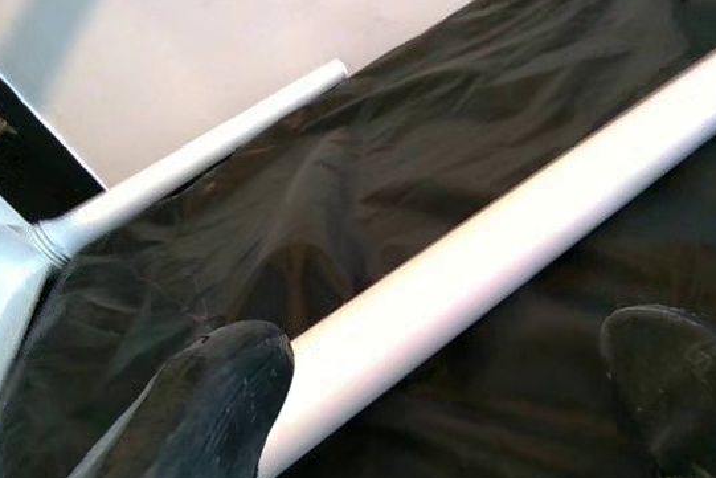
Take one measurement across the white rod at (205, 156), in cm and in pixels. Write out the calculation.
True size ≈ 33.9 cm
Edge pixels: (43, 247), (337, 84)
Size in pixels = √((337 − 43)² + (247 − 84)²) = 336 px
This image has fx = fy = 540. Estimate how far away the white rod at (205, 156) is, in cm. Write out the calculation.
Depth = focal length × true size ÷ size in pixels = 540 × 33.9 ÷ 336 = 54.5 cm
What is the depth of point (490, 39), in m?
0.460
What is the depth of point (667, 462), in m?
0.082
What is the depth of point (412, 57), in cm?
52.1
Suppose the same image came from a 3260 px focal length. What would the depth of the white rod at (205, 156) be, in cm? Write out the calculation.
Depth = focal length × true size ÷ size in pixels = 3260 × 33.9 ÷ 336 = 328.9 cm
